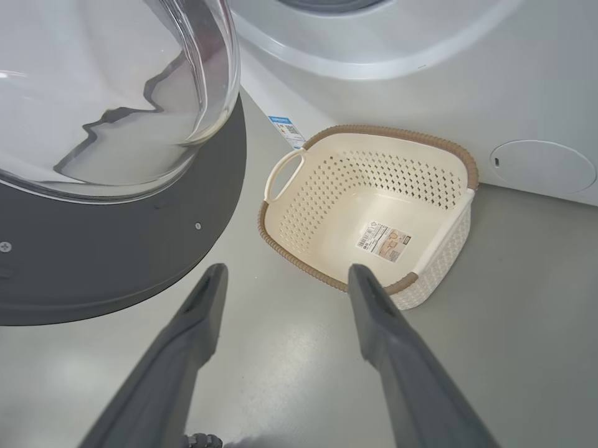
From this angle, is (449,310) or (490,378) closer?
(490,378)

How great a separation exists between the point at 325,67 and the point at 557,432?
48.7 centimetres

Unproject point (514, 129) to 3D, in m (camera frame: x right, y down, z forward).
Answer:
(0.224, -0.099, 0.331)

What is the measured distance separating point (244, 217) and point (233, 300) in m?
0.205

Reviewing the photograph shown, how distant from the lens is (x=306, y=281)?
0.555 metres

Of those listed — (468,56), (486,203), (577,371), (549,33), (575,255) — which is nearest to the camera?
(549,33)

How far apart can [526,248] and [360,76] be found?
30.3 centimetres

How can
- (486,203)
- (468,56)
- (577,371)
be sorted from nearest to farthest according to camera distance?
(468,56)
(577,371)
(486,203)

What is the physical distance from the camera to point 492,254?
1.385ft

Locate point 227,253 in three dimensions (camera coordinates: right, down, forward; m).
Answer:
(-0.166, 0.069, 0.704)

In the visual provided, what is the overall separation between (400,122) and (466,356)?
1.006 ft

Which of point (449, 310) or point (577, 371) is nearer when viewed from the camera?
point (577, 371)

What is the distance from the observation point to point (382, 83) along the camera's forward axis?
37.7 cm

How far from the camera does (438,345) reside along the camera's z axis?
1.321ft

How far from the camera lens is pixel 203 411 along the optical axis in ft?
1.712

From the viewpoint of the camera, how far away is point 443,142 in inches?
15.25

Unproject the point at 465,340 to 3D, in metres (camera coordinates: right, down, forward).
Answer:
(0.205, 0.143, 0.390)

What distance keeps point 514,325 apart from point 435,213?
7.11 inches

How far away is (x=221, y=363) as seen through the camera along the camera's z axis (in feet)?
1.828

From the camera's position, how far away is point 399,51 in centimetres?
34.1

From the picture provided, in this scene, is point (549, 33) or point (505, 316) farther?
point (505, 316)

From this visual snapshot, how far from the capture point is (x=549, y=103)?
283 mm

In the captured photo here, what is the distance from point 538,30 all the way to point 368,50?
173mm
